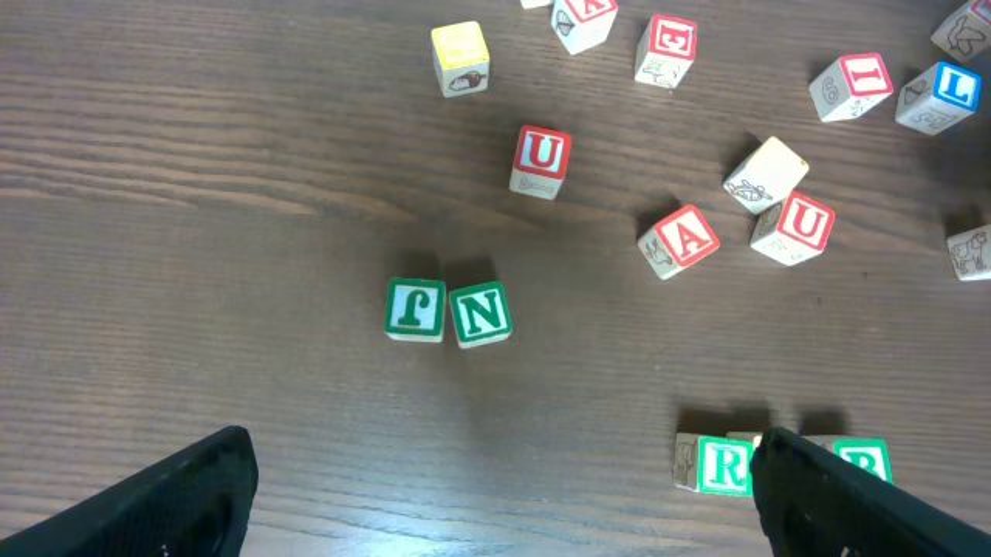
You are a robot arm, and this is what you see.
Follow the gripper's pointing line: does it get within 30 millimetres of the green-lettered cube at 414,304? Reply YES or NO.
NO

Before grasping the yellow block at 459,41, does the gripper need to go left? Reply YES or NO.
YES

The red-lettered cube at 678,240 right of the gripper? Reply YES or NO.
YES

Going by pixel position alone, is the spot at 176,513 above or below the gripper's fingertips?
The spot at 176,513 appears below the gripper's fingertips in the picture.

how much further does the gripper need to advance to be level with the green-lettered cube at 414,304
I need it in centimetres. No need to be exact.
About 16 centimetres, forward only.

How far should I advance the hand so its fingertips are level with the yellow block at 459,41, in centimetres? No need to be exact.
Approximately 27 centimetres.

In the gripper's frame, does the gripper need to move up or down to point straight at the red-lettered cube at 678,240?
It's down.

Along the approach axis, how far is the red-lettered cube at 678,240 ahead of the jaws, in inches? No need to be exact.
Roughly 8 inches.

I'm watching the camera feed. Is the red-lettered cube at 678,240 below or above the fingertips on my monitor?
In the photo, the red-lettered cube at 678,240 is above the fingertips.

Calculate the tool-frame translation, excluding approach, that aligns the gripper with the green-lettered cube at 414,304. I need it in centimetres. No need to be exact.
You'd move 4 centimetres left and 6 centimetres down.

